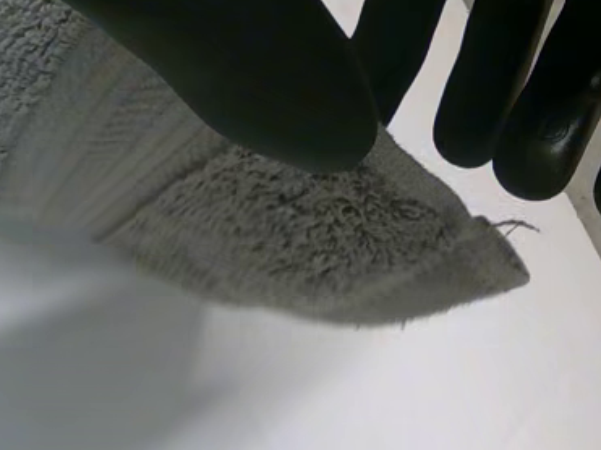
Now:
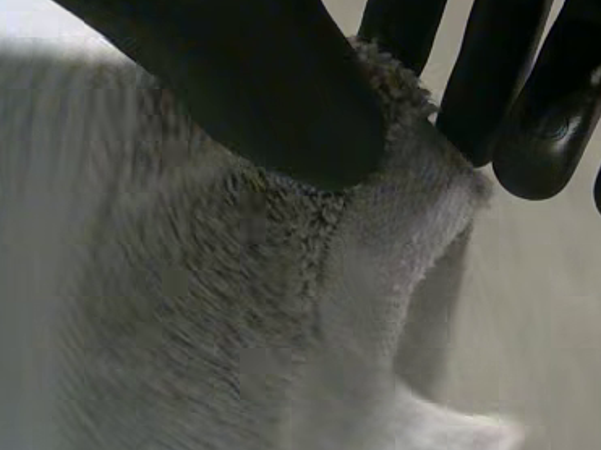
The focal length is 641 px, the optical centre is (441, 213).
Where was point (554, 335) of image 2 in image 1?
out of view
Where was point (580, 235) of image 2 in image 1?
out of view
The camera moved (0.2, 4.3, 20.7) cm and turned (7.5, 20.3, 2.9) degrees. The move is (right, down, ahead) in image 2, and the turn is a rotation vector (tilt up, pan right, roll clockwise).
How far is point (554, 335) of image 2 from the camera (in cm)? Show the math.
Match in image 1: out of view, so can't triangulate
Depth ≈ 58.7 cm
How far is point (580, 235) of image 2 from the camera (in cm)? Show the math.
Match in image 1: out of view, so can't triangulate
Depth ≈ 56.9 cm
